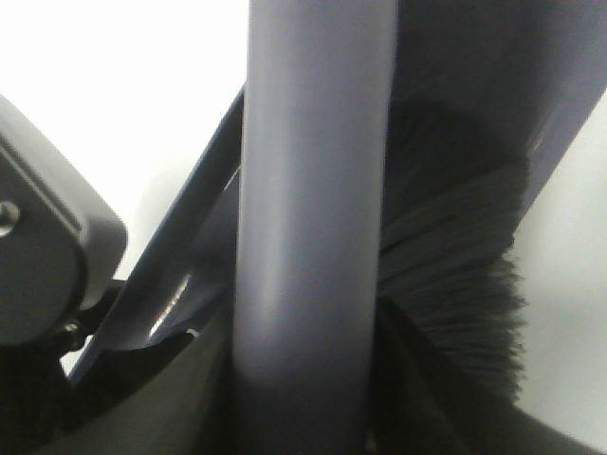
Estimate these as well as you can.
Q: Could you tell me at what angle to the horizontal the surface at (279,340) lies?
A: 18 degrees
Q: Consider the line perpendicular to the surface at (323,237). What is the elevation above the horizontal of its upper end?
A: 50 degrees
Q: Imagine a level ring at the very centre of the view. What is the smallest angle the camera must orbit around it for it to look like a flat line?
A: 58 degrees
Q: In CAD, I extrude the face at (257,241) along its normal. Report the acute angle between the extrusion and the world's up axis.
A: 4 degrees
